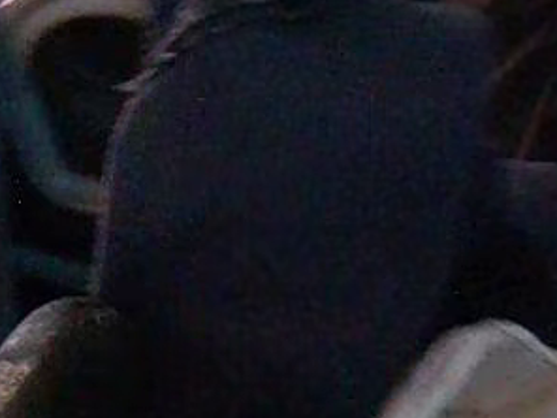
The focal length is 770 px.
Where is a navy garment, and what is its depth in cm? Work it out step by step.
Pixel: (290, 223)
Opposite edges: (105, 234), (441, 302)
Apparent span = sqrt((441 - 105)^2 + (302 - 234)^2) = 343 px
Actual span: about 4.6 cm
Depth = focal length * actual span / apparent span = 770 * 4.6 / 343 = 10.3 cm
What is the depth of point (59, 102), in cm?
11.9
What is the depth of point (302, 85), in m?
0.10
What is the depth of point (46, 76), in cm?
11.7
